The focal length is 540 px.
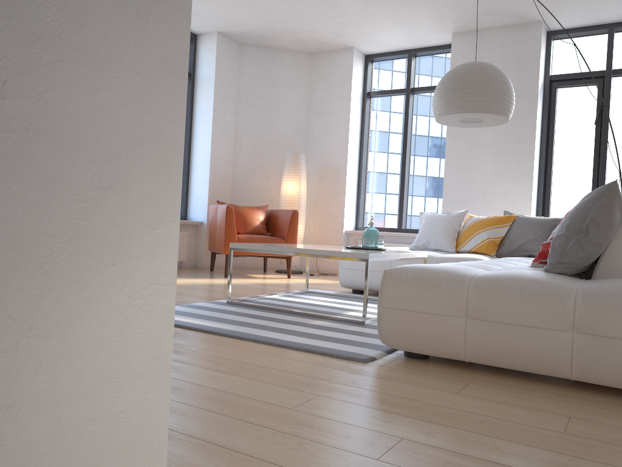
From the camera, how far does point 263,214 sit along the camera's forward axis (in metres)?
6.46

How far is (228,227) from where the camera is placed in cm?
582

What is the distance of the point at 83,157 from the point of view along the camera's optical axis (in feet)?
2.16

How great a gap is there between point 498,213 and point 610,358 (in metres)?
4.26

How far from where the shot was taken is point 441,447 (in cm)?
146

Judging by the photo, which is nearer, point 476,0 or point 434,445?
point 434,445

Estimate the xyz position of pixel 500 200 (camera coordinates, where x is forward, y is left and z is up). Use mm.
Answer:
(6078, -2135, 367)

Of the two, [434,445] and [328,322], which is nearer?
[434,445]

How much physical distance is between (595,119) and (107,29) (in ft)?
20.7

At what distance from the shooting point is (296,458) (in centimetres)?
134

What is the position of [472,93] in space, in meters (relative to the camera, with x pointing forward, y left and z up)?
(3.79, -1.13, 0.99)

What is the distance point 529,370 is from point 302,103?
580 centimetres

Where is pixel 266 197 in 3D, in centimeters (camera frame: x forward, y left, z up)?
(730, 60, 49)

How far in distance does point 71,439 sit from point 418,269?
1.96 m

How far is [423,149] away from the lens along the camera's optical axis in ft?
23.1

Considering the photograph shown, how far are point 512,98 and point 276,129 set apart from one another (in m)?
3.95

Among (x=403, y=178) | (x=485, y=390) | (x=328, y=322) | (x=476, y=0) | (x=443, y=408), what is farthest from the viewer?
(x=403, y=178)

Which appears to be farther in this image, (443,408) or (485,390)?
(485,390)

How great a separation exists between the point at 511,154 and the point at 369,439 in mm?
5200

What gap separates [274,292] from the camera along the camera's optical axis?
479cm

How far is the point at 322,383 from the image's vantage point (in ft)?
6.57

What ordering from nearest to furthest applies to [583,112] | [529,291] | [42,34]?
[42,34]
[529,291]
[583,112]

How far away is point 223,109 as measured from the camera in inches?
274
